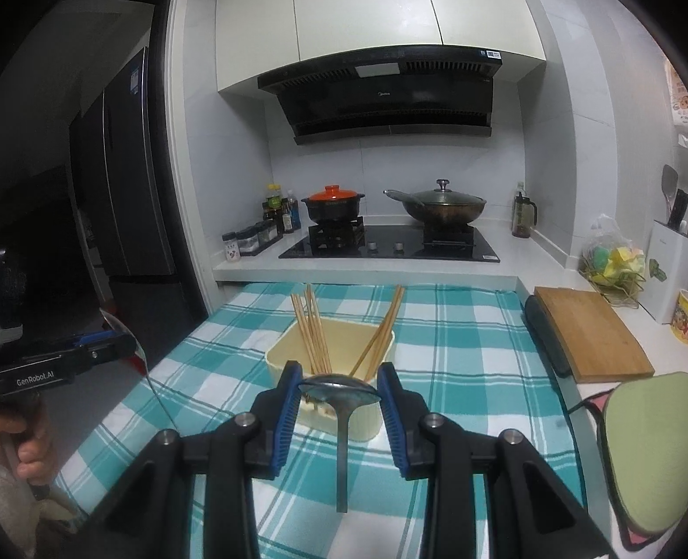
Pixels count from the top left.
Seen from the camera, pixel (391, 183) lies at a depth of 120.0 centimeters.
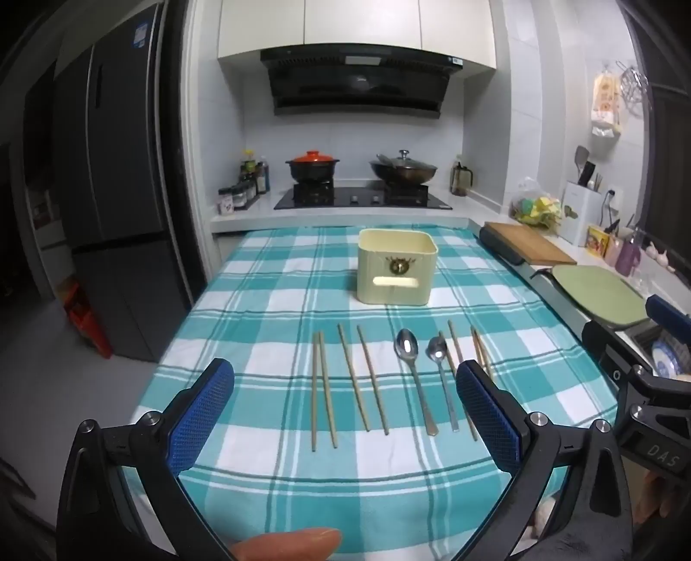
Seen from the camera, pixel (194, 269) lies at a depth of 96.3 centimeters.
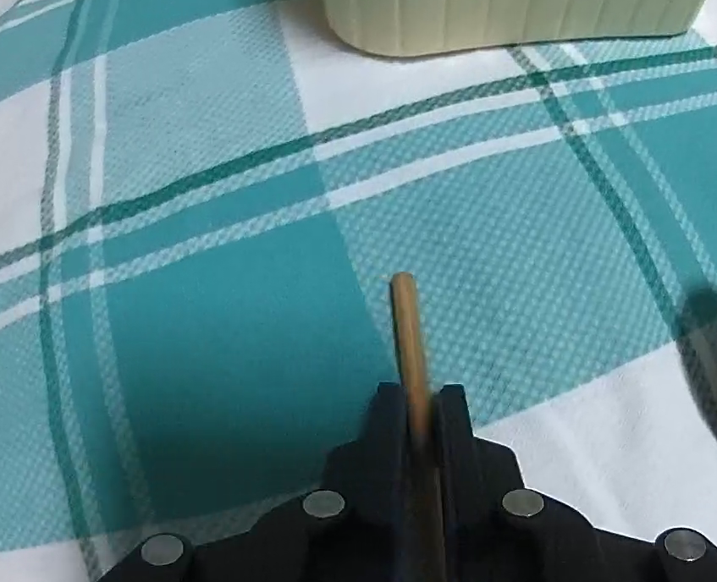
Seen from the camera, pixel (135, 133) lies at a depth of 16.6 centimeters.
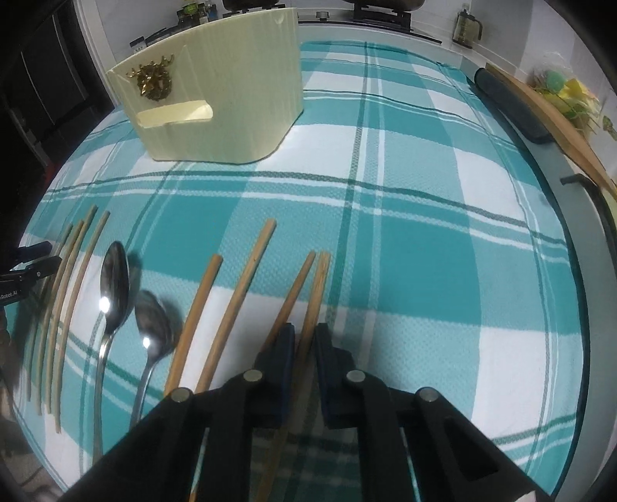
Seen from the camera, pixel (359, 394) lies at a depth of 6.8 centimeters.
